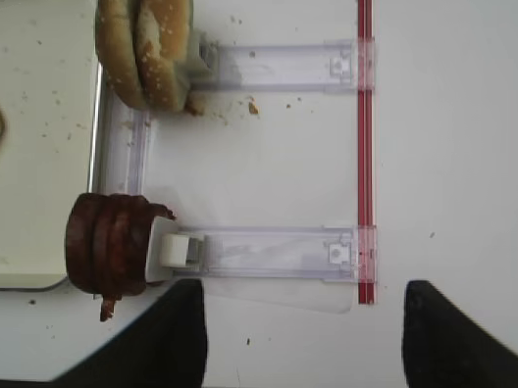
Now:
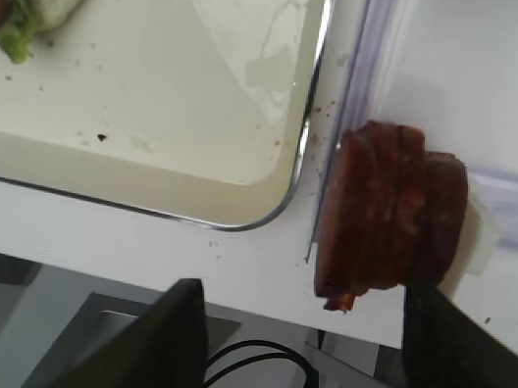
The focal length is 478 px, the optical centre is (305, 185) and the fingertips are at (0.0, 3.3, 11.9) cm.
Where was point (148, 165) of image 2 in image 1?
[6, 273]
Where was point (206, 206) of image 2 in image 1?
[30, 283]
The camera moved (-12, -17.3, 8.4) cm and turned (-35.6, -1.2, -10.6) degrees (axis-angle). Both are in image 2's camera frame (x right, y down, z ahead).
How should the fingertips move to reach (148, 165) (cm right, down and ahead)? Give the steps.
In image 1: (6, 273)
Lens distortion: small
Corrected for the turn = (6, 273) rotated by (35.6, 1.2, 10.6) degrees = (1, -103)
Disparity in y = -103 - 165 = -268 px
Pixels from centre = -103 - 185 = -288 px
Depth = (focal length · move down - pixels from centre · move ahead) / disparity = (478 · (-17.3) - (-288) · 8.4) / (-268) = (-8269.4 - (-2419.2)) / (-268) = -5850.2 / (-268) = 21.8 cm
Right of the camera = (x - centre x) · depth / focal length = (148 - 305) · 21.8 / 478 = -7.2 cm
Down from the camera = (y - centre y) · depth / focal length = (165 - 185) · 21.8 / 478 = -0.9 cm
From the fingertips = (right, down, depth) - fingertips = (-7.2, -0.9, 21.8) - (0.0, 3.3, 11.9) = (-7.2, -4.2, 9.9) cm
Between the fingers? no
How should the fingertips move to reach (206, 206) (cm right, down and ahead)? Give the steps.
In image 1: (30, 283)
Lens distortion: small
Corrected for the turn = (30, 283) rotated by (35.6, 1.2, 10.6) degrees = (30, -86)
Disparity in y = -86 - 206 = -292 px
Pixels from centre = -86 - 185 = -271 px
Depth = (focal length · move down - pixels from centre · move ahead) / disparity = (478 · (-17.3) - (-271) · 8.4) / (-292) = (-8269.4 - (-2276.4)) / (-292) = -5993 / (-292) = 20.5 cm
Right of the camera = (x - centre x) · depth / focal length = (206 - 305) · 20.5 / 478 = -4.2 cm
Down from the camera = (y - centre y) · depth / focal length = (206 - 185) · 20.5 / 478 = 0.9 cm
From the fingertips = (right, down, depth) - fingertips = (-4.2, 0.9, 20.5) - (0.0, 3.3, 11.9) = (-4.2, -2.4, 8.6) cm
Between the fingers? no
